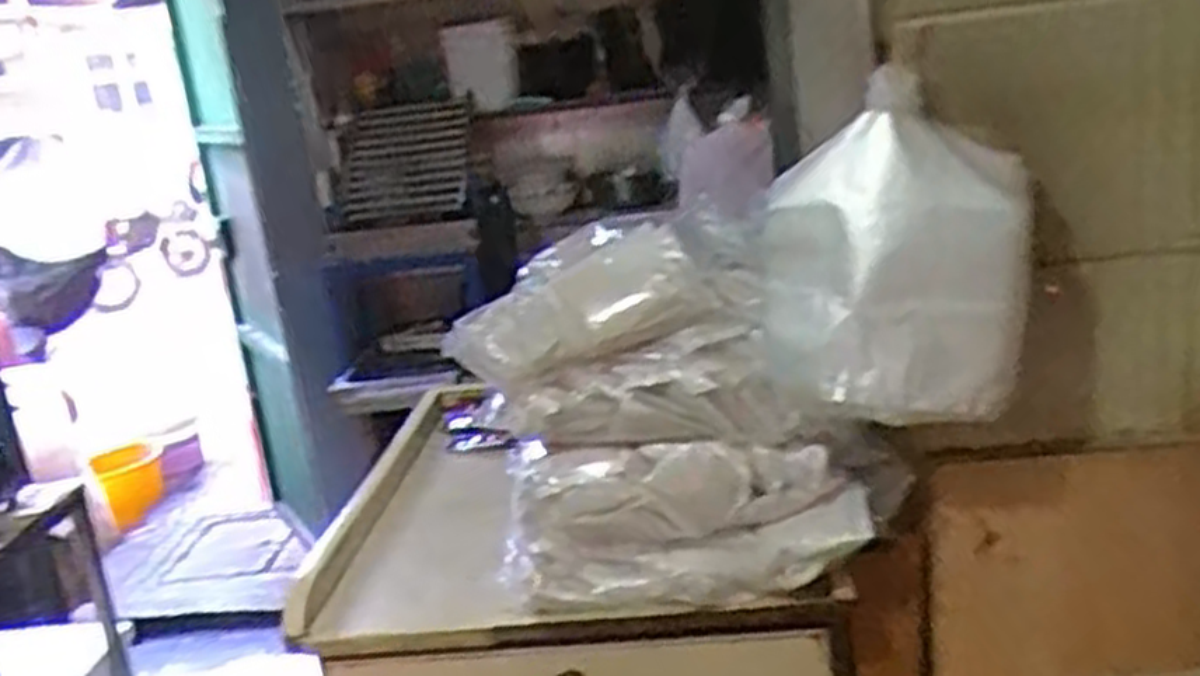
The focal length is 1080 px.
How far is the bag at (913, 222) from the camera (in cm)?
83.5
